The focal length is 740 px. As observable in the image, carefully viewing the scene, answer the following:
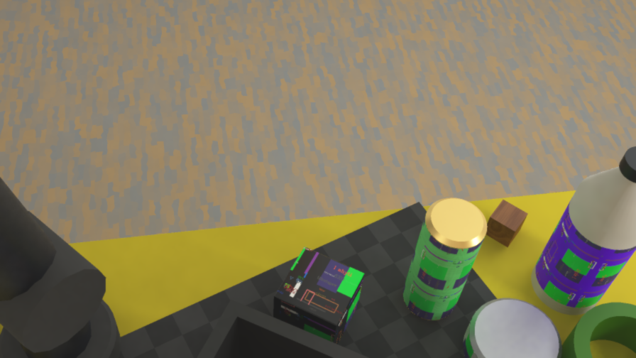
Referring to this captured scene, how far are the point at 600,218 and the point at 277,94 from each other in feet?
4.291

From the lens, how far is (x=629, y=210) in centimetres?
61.8

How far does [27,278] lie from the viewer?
0.519 m

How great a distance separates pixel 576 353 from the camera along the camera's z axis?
2.142 feet

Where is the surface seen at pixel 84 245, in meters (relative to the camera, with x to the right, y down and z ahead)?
(-0.236, 0.067, 0.748)

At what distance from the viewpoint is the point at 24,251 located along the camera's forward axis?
502 millimetres

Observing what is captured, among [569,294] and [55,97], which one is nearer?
[569,294]

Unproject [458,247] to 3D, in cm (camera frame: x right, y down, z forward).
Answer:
(11.7, 5.7, 61.6)

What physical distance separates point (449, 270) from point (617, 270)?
16.2cm

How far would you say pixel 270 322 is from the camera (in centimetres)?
62.3

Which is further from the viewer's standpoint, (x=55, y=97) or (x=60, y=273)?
(x=55, y=97)

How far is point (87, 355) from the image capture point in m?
0.636

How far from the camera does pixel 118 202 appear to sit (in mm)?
1625

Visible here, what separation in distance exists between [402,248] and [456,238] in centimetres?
15.6

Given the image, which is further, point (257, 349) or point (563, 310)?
point (563, 310)

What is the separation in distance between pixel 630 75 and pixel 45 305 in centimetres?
183.4

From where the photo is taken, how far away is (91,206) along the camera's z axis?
1615 mm
